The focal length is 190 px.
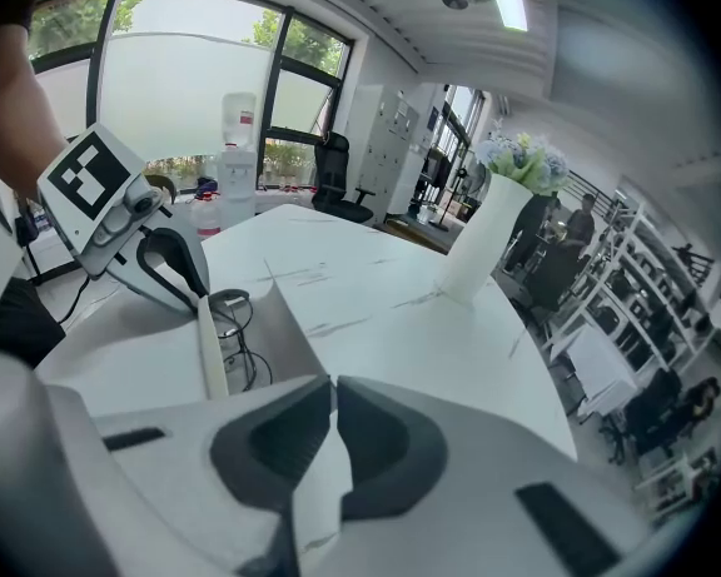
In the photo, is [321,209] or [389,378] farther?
[321,209]

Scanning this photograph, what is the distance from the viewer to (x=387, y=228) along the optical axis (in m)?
2.925

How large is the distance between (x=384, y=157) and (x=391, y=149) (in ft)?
0.499

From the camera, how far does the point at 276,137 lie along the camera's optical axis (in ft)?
5.594

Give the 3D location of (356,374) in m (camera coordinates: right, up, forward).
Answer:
(-0.003, -0.088, 0.182)

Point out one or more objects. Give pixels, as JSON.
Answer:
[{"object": "glasses", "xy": [235, 333]}]

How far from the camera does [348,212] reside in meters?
1.752

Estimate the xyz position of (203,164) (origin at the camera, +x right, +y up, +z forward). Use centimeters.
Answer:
(-169.9, 138.8, 141.3)

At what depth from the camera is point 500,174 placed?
0.244 meters

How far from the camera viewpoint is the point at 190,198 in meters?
1.179

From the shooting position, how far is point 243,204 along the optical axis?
1.430 m

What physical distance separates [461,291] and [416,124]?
3.067 meters

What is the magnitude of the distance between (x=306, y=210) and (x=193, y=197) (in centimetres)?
162.8

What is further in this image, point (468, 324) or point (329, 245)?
point (329, 245)

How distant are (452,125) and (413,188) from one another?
8.829 feet

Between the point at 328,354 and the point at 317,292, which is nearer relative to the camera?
the point at 328,354

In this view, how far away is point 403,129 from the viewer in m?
2.081

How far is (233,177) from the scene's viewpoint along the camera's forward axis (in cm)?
121.8
